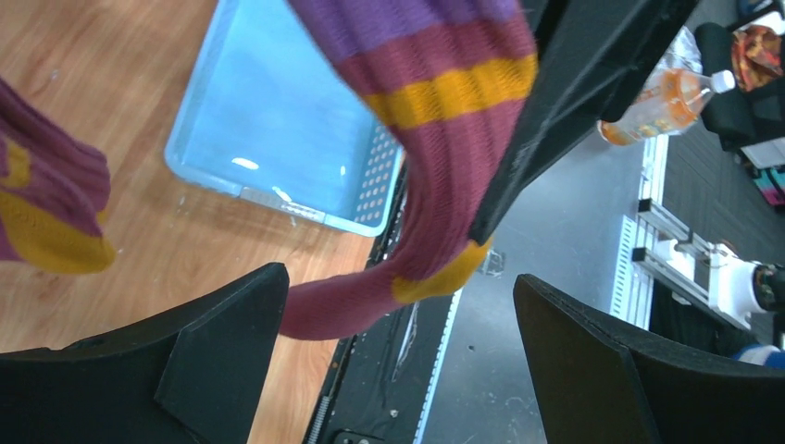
Query: Sideways distance, fingertips to the sock at x=434, y=57? Give it in cm.
Result: right 0.9 centimeters
Query: Distance, please: fingertips to the light blue basket at x=279, y=141. Give it in cm.
Result: about 35.3 centimeters
